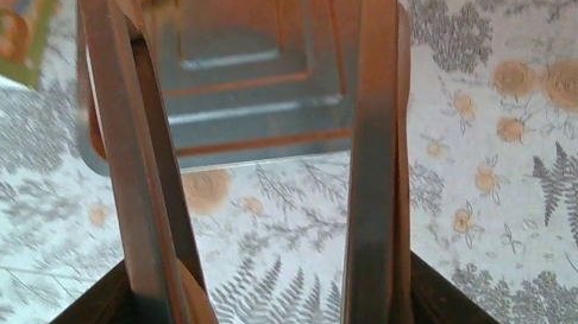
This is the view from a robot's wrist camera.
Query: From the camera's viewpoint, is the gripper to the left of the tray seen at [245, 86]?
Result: no
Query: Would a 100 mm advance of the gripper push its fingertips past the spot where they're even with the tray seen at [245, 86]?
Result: no
